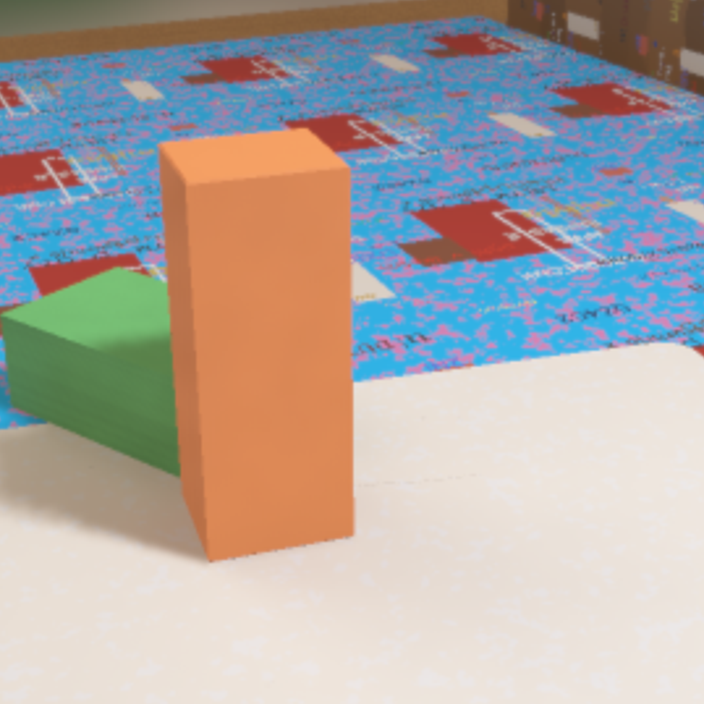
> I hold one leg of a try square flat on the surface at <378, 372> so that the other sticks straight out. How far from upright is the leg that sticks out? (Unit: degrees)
0
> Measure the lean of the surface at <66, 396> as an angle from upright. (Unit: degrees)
0
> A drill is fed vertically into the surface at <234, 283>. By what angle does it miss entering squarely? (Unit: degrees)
90
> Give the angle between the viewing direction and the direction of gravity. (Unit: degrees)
65
